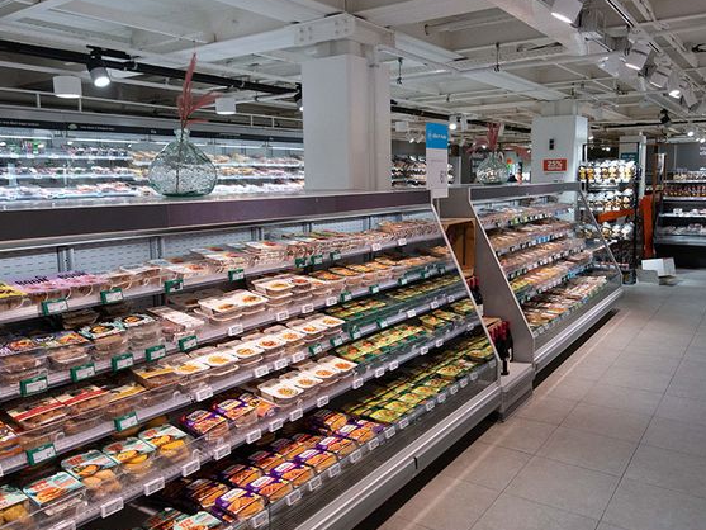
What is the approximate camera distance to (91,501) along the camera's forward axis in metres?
2.26

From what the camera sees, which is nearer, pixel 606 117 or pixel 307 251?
pixel 307 251

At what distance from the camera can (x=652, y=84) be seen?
23.8 ft

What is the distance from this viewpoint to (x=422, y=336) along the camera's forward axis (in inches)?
165

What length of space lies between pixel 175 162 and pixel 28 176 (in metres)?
7.16

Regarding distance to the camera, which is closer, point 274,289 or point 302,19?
point 274,289

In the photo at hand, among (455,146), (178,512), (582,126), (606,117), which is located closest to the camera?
(178,512)

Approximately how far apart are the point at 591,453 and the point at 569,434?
32 cm

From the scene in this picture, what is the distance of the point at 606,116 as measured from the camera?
13529mm

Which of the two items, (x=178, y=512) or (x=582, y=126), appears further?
(x=582, y=126)

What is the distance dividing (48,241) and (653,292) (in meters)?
10.0

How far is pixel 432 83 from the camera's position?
10656mm

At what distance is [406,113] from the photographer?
12.3 meters

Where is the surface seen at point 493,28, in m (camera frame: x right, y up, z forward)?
(1.68, 2.80, 6.90)

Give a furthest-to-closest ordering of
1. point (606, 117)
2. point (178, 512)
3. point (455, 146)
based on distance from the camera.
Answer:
point (455, 146) → point (606, 117) → point (178, 512)

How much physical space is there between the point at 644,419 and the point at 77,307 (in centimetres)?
439

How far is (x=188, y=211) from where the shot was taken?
2.71 m

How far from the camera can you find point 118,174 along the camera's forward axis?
34.1 ft

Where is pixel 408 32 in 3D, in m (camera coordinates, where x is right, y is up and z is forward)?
(0.60, 2.47, 6.24)

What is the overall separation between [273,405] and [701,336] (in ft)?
20.6

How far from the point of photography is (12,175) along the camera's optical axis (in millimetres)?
8992

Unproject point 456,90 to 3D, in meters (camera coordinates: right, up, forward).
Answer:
(1.99, 3.31, 11.06)

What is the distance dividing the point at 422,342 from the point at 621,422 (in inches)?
76.5
